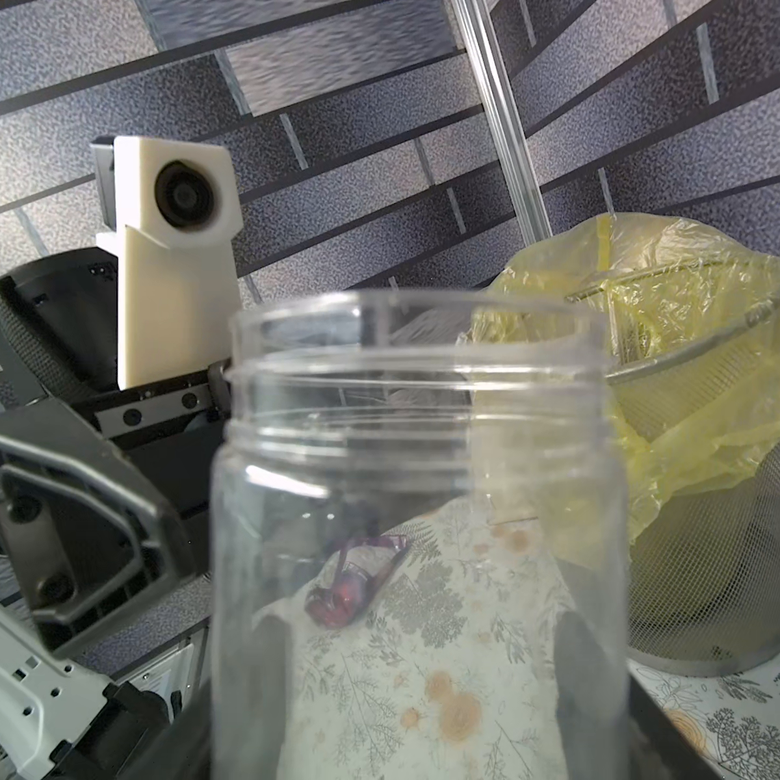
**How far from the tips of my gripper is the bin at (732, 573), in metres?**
0.336

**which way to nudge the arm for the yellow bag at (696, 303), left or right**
right

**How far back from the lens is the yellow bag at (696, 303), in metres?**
0.395

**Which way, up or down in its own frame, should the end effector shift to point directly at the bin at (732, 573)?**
down

